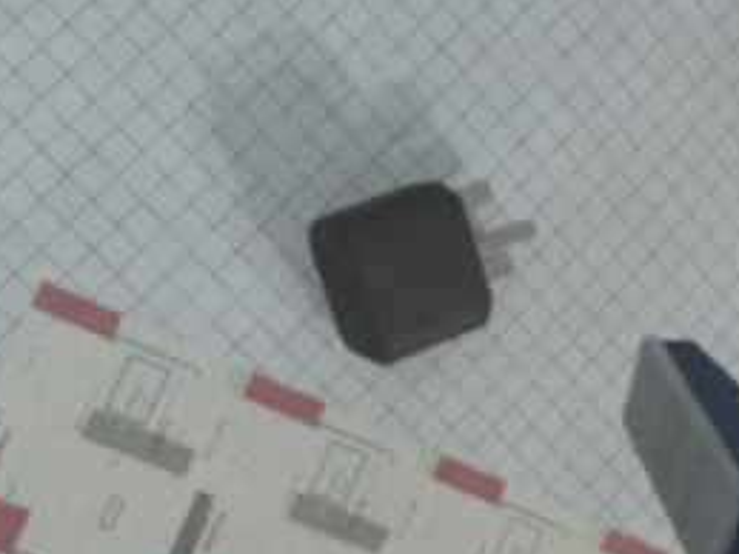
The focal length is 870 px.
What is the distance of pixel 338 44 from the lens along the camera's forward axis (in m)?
0.243

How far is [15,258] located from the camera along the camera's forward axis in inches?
8.60

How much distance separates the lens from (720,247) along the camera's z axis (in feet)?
0.948

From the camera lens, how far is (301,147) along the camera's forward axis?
0.242 meters

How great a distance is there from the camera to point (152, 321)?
0.759 feet

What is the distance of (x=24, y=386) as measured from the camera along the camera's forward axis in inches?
8.70

